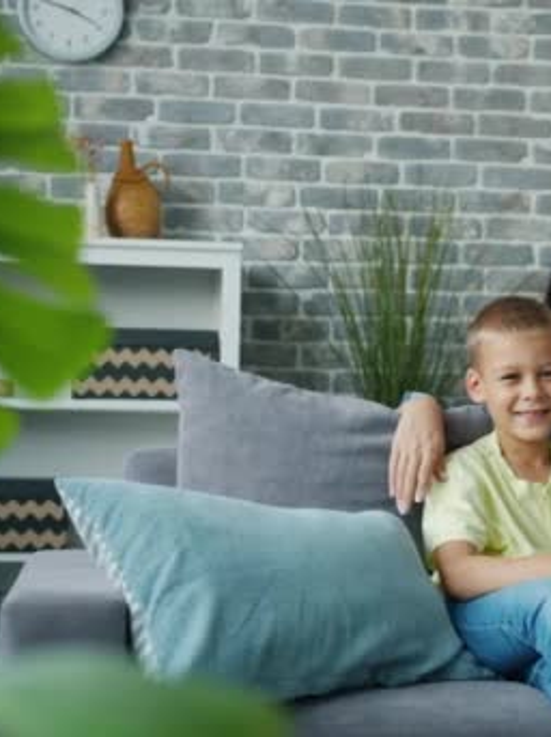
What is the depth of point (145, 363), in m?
4.172
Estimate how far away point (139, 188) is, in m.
4.266
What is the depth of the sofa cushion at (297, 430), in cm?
252.1
